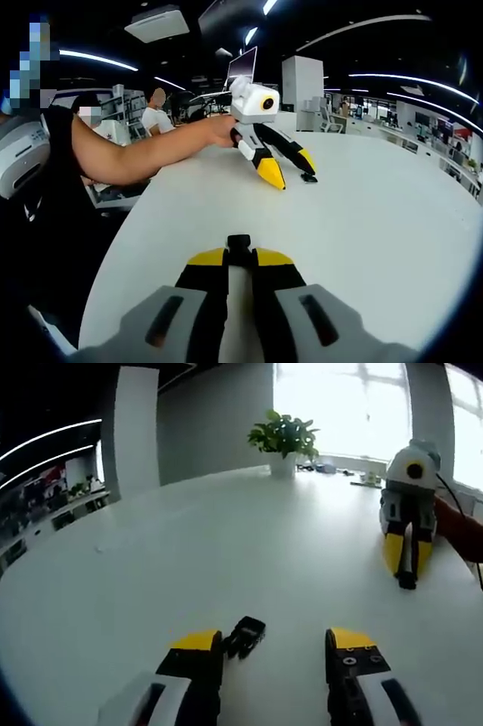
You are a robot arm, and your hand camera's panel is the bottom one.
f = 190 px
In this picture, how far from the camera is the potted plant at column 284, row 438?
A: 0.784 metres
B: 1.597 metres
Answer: A
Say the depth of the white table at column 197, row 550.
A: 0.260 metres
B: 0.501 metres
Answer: A
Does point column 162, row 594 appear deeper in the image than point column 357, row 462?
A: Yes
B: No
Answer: B
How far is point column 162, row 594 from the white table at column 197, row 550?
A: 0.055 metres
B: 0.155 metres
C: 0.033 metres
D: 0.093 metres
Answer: D
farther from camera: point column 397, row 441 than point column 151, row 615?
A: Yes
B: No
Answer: A
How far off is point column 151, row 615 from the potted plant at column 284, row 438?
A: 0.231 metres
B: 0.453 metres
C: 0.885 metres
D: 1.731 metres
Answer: C
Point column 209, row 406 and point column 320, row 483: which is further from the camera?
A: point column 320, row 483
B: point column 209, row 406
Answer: B
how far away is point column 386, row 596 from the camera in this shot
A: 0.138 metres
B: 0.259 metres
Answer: A
